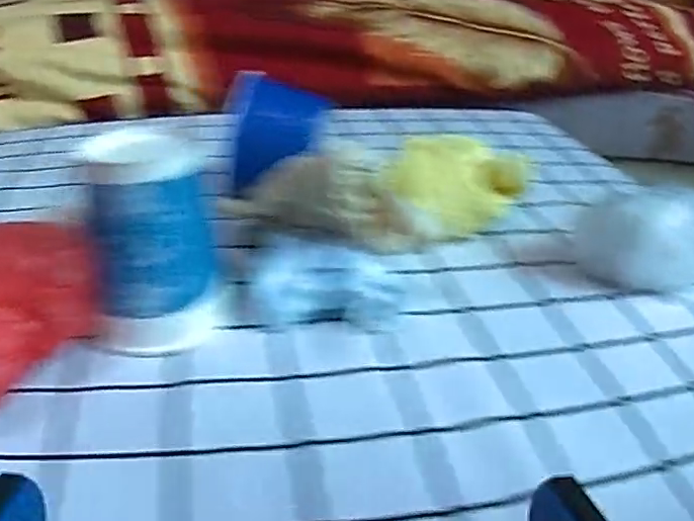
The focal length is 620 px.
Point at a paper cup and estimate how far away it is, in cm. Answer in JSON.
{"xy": [149, 214], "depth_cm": 24.0}
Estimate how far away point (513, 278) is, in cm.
31.9
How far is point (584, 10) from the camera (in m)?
0.669
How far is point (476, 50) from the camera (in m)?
0.616
